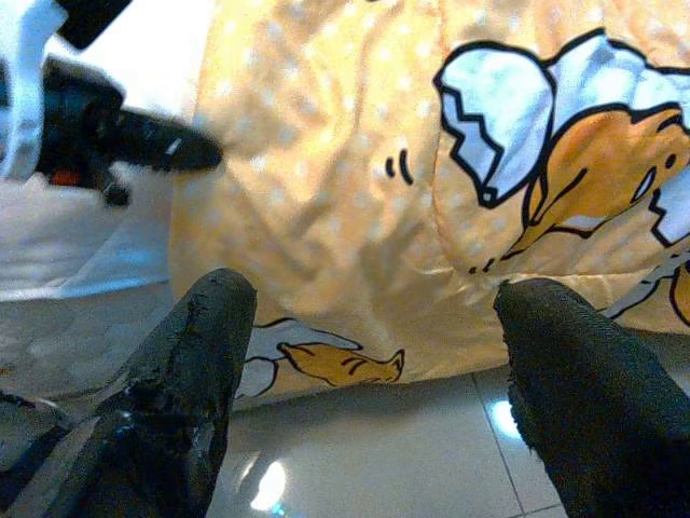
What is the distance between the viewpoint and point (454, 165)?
32.6 centimetres

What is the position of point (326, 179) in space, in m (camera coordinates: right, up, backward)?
(-0.015, 0.054, -0.309)

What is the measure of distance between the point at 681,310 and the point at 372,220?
1.623 feet

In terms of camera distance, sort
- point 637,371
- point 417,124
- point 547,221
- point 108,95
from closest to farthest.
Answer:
1. point 637,371
2. point 108,95
3. point 417,124
4. point 547,221

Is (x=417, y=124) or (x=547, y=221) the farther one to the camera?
(x=547, y=221)

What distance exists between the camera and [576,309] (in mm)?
81

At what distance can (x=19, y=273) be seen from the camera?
32.1 cm

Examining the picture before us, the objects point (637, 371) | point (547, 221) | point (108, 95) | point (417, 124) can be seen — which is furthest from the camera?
point (547, 221)

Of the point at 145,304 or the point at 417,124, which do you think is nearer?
the point at 417,124

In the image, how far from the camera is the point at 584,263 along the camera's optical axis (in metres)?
0.415

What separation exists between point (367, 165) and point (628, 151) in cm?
21.2

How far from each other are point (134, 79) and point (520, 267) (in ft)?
1.198

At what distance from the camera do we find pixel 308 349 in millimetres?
465

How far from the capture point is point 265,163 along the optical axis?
30.0cm

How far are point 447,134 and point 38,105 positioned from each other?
247 mm

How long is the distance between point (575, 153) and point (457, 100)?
0.346 feet

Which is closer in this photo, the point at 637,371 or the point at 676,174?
the point at 637,371

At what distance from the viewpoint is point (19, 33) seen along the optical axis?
0.561 feet

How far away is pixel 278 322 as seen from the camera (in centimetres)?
41.0

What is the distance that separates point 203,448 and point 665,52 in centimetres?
43.1

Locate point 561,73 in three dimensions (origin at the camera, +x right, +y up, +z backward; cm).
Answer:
(15.9, 13.4, -31.9)

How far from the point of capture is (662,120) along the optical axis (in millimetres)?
339

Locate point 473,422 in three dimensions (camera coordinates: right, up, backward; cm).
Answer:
(22.7, -30.0, -77.4)
